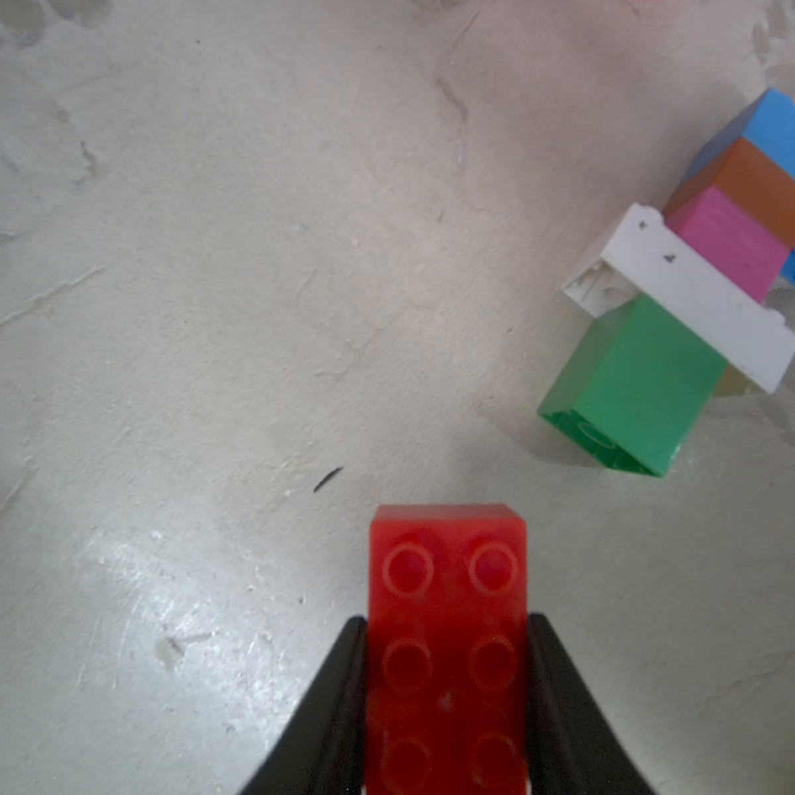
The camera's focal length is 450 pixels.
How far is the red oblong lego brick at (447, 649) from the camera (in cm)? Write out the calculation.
Real size ≈ 3.0 cm
Endpoints: (367, 649), (525, 650)
Size in the image = sqrt((525 - 367)^2 + (650 - 649)^2) = 158 px
Depth = focal length * real size / size in the image = 450 * 3.0 / 158 = 8.5 cm
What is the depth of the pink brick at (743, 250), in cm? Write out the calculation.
Real size ≈ 3.3 cm
Endpoints: (687, 203), (775, 278)
Size in the image = sqrt((775 - 687)^2 + (278 - 203)^2) = 116 px
Depth = focal length * real size / size in the image = 450 * 3.3 / 116 = 12.8 cm
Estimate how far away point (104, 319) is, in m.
0.138
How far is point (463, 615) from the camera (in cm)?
8.5
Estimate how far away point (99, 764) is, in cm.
12.9
